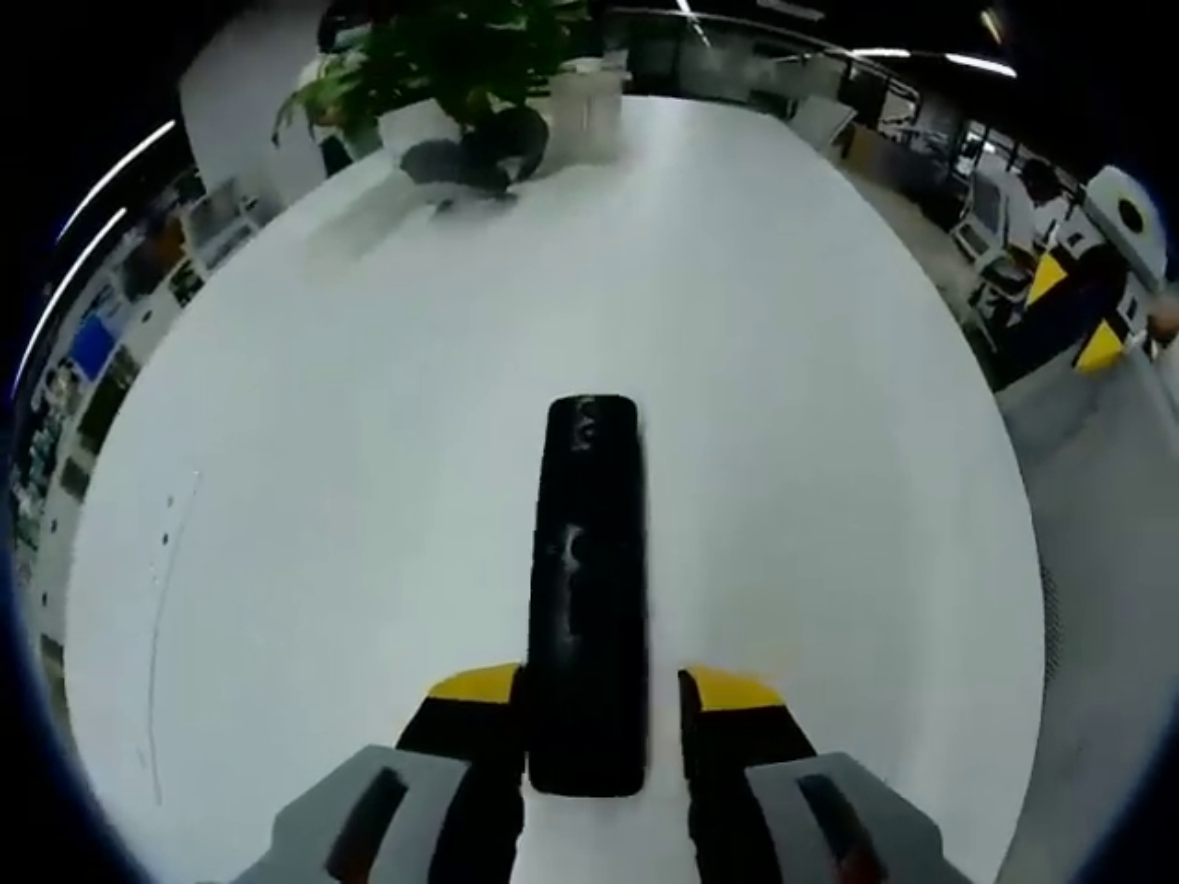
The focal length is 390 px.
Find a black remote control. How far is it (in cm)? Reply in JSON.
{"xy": [586, 608], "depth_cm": 11.6}
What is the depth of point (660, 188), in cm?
32.3
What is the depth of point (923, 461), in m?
0.17
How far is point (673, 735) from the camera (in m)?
0.12
